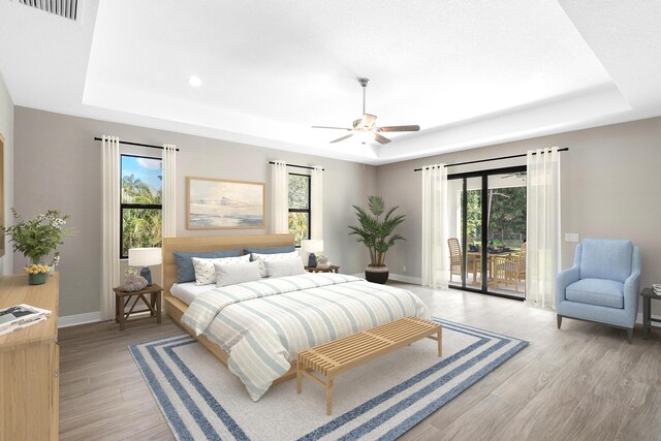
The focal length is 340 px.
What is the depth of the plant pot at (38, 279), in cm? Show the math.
Endpoints: (28, 279), (48, 278)
True size ≈ 15.5 cm
Apparent size = √((48 - 28)² + (279 - 278)²) = 20 px
Depth = focal length · true size / apparent size = 340 · 15.5 / 20 = 263.5 cm
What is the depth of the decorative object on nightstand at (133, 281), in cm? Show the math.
Endpoints: (120, 282), (147, 282)
True size ≈ 32.6 cm
Apparent size = 147 - 120 = 27 px
Depth = focal length · true size / apparent size = 340 · 32.6 / 27 = 410.5 cm
